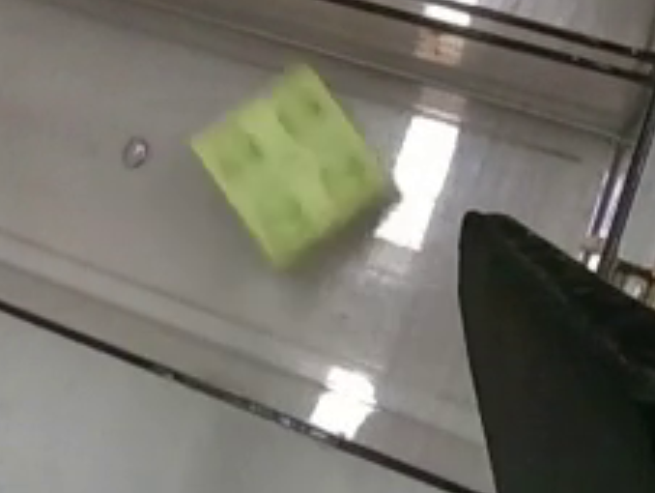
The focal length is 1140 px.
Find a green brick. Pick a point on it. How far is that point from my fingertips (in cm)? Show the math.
Where the fingertips would meet: pixel (189, 238), depth: about 14.9 cm
Green brick: pixel (288, 158), depth: about 25.0 cm
Ahead = object depth - fingertip depth = 25.0 - 14.9 = 10.1 cm
Right of the fingertips: about 1.8 cm
Down from the fingertips: about -0.7 cm
Total distance = sqrt(ahead^2 + right^2 + down^2) = sqrt(10.1^2 + 1.8^2 + (-0.7)^2) = 10.3 cm
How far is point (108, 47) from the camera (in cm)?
28.6
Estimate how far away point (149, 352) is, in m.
0.271
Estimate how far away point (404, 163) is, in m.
0.263
